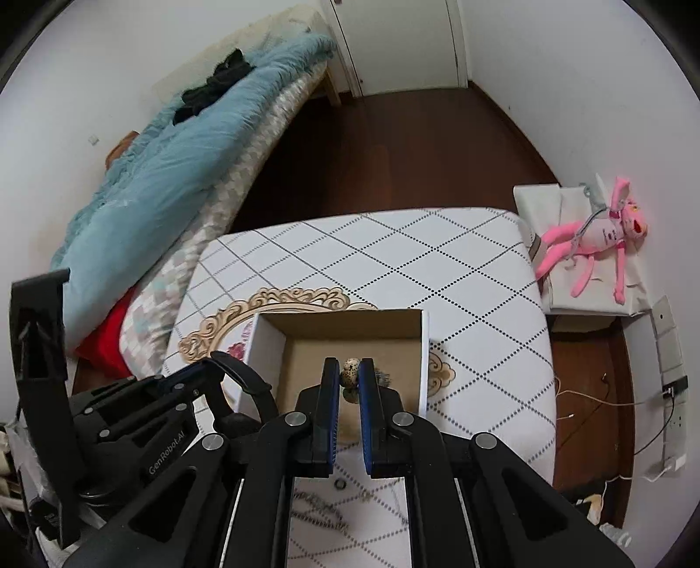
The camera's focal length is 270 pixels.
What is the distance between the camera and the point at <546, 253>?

Around 51.6 cm

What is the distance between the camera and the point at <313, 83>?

Around 109.9 cm

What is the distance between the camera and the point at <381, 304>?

Around 32.5 cm

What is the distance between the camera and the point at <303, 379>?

Around 30.1 cm

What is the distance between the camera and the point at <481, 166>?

Around 100.5 cm

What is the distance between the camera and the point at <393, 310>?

Around 24.6 cm

